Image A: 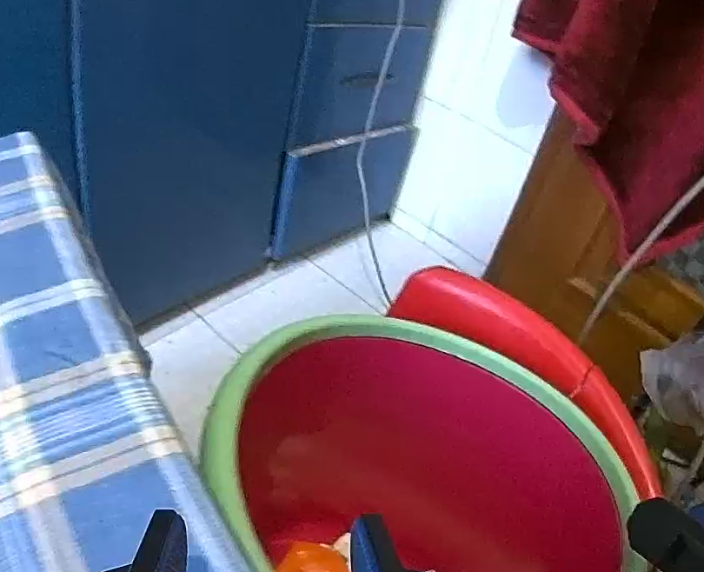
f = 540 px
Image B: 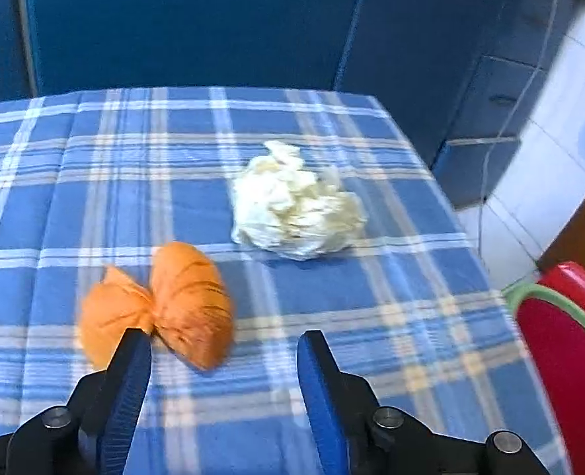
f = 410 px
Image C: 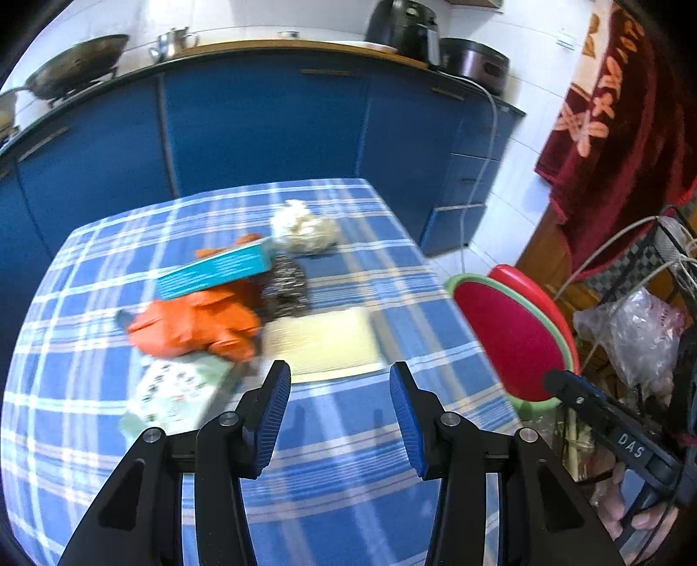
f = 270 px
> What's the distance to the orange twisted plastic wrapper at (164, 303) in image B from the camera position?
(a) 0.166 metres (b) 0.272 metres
a
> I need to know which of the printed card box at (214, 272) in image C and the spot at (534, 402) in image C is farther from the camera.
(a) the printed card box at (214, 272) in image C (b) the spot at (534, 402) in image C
b
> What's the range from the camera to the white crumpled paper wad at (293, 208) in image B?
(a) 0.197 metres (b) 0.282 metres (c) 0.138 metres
a
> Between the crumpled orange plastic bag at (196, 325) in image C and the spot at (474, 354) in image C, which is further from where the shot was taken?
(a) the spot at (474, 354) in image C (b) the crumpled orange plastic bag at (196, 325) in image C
a
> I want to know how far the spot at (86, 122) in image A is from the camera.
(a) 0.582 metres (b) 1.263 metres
a
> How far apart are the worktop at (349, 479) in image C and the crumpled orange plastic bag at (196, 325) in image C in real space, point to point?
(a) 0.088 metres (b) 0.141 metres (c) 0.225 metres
b
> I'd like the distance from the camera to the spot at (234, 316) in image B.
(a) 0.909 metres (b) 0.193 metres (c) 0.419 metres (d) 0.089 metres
b
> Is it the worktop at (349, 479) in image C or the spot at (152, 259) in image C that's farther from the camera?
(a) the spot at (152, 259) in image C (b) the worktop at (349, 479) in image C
a
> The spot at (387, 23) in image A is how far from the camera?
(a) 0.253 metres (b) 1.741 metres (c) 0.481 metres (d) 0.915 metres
d
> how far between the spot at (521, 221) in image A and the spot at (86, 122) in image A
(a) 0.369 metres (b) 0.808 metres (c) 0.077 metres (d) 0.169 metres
b
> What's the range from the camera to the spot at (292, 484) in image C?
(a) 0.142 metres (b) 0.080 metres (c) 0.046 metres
a
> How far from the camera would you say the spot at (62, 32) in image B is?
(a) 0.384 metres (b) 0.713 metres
a
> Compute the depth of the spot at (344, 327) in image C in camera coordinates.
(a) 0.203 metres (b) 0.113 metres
a
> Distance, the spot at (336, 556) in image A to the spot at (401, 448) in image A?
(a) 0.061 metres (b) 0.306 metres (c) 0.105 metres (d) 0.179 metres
c
